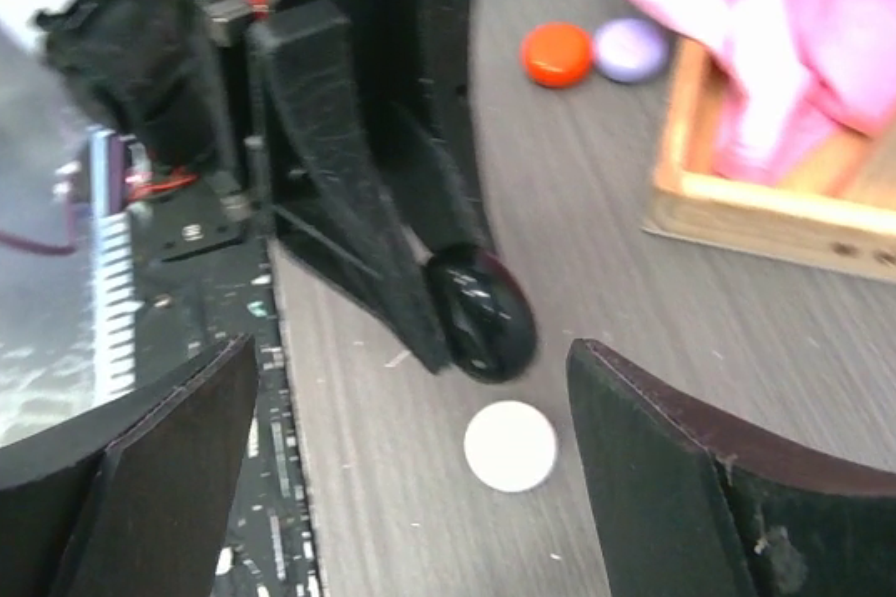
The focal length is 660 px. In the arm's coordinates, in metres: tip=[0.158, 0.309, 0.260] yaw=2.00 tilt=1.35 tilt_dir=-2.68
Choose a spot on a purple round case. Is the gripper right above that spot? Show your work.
Purple round case: at (628, 49)
Going straight down, the gripper lands at: (481, 501)
Gap right in the image ~ 0.114 m
Gap up in the image ~ 0.287 m
Image right, in the arm's axes = (cos(yaw), sin(yaw)) = (cos(2.00), sin(2.00)) = (-0.416, 0.909)
Image up, in the arm's axes = (-sin(yaw), cos(yaw)) = (-0.909, -0.416)
Move = gap right * image right + gap up * image up = 0.114 * (-0.416, 0.909) + 0.287 * (-0.909, -0.416) = (-0.308, -0.016) m
Goal = tip + move = (0.158, 0.309) + (-0.308, -0.016) = (-0.150, 0.293) m
Length of the move = sqrt((-0.308)**2 + (-0.016)**2) = 0.308 m
Lined up (within 0.02 m)? 0.308 >= 0.02, so no
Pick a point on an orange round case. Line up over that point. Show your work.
Orange round case: at (558, 54)
Going straight down, the gripper lands at: (481, 501)
Gap right in the image ~ 0.067 m
Gap up in the image ~ 0.291 m
Image right, in the arm's axes = (cos(yaw), sin(yaw)) = (cos(2.00), sin(2.00)) = (-0.416, 0.909)
Image up, in the arm's axes = (-sin(yaw), cos(yaw)) = (-0.909, -0.416)
Move = gap right * image right + gap up * image up = 0.067 * (-0.416, 0.909) + 0.291 * (-0.909, -0.416) = (-0.292, -0.060) m
Goal = tip + move = (0.158, 0.309) + (-0.292, -0.060) = (-0.134, 0.249) m
Length of the move = sqrt((-0.292)**2 + (-0.060)**2) = 0.298 m
Already lined up (within 0.02 m)? 0.298 >= 0.02, so no
